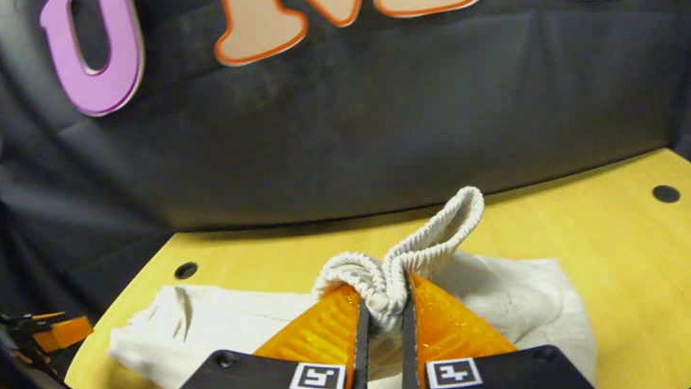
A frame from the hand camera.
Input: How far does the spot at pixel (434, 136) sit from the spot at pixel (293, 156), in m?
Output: Around 0.219 m, point to point.
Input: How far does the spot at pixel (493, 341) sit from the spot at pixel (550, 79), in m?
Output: Around 0.452 m, point to point.
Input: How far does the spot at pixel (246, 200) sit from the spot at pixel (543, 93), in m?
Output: Around 0.528 m, point to point.
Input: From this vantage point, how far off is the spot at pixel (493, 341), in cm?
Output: The camera is 7.9 cm from the spot at pixel (493, 341).
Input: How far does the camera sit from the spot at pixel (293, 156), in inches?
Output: Roughly 18.6 in.
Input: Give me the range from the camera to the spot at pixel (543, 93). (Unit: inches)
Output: Roughly 14.5 in.
